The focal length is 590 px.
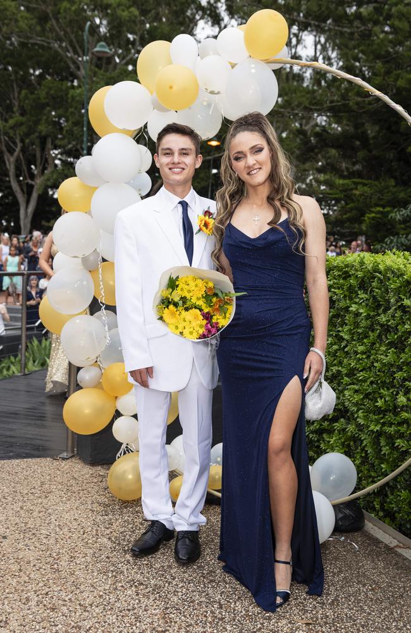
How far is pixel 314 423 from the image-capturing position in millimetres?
4438

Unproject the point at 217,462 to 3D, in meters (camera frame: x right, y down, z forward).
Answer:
(0.08, 0.98, 3.94)

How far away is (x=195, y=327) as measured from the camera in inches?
115

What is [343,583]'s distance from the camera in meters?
2.96

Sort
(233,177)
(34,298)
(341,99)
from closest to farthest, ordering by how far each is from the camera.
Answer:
(233,177) < (34,298) < (341,99)

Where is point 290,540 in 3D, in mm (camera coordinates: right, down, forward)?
(410, 1079, 2836)

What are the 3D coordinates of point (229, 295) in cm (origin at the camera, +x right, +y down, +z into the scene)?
(11, -10, 285)

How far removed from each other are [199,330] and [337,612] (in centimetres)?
145

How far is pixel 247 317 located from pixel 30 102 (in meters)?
24.2

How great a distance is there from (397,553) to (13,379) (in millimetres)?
6174

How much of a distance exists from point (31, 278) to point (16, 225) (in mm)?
32682

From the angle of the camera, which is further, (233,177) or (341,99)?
(341,99)

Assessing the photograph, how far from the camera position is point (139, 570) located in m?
3.04

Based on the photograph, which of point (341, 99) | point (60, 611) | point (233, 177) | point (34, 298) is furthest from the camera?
point (341, 99)

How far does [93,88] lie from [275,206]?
801 inches

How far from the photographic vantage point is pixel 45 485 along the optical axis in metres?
4.21

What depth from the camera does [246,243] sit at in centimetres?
287

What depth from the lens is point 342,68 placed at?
48.5 feet

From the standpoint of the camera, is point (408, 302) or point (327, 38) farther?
point (327, 38)

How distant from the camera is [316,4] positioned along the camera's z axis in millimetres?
15531

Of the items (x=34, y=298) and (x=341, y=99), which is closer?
(x=34, y=298)

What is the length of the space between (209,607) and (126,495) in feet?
3.97

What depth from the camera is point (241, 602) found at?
274 centimetres
